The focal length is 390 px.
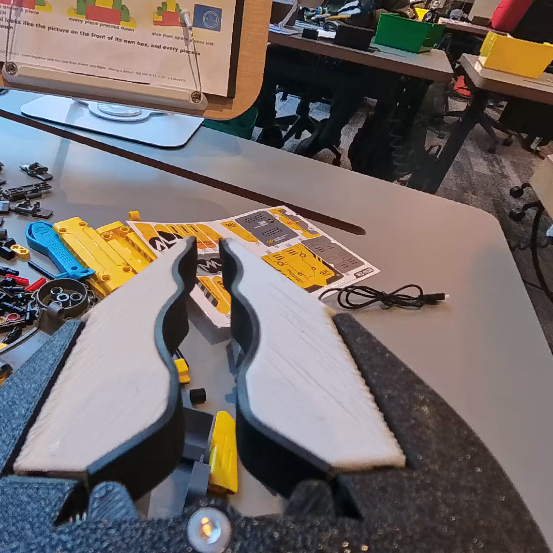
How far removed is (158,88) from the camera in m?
0.40

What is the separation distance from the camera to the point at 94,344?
81 millimetres

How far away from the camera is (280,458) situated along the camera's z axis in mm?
69

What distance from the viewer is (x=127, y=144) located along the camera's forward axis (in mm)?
463

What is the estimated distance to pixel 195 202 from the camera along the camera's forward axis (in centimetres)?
39.0

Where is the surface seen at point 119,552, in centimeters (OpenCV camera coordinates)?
(-2.0, 3.5, 4.6)

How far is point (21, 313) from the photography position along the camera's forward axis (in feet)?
0.72

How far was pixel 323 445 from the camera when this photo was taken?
0.225 feet

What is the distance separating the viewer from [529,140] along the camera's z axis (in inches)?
156.30

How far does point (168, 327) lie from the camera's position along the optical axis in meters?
0.09
